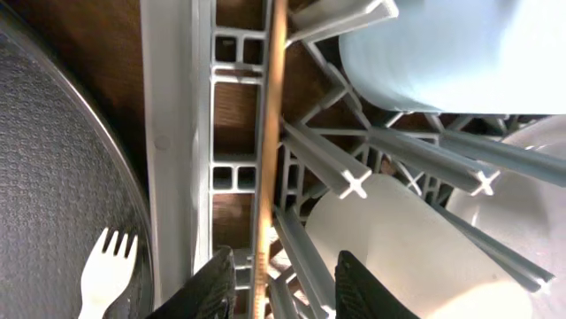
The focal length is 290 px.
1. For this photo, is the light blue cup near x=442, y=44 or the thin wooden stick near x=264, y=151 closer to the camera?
the light blue cup
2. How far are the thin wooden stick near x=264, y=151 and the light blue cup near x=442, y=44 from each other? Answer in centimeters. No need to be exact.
about 9 cm
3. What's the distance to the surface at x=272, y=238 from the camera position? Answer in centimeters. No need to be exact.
about 20 cm
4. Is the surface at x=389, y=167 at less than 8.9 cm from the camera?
nope
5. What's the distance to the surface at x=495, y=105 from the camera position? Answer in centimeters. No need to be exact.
about 9 cm
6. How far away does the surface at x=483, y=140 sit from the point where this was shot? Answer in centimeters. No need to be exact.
about 16 cm
